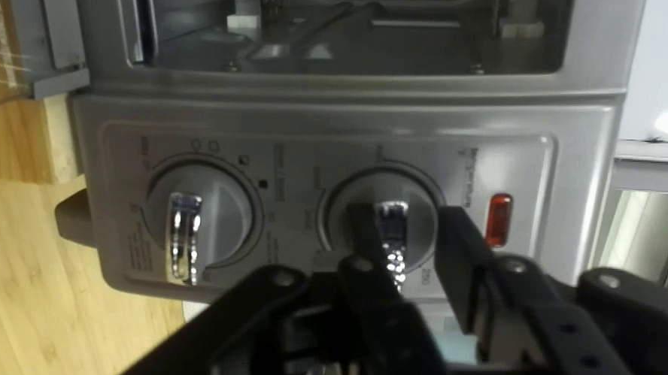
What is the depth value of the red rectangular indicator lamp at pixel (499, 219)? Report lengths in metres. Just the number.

0.181

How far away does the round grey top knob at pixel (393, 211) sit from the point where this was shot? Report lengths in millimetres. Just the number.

168

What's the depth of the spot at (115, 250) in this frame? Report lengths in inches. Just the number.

7.8

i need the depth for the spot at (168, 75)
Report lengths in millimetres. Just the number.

174

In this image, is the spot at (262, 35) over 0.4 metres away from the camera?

No

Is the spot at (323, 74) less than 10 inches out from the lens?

Yes

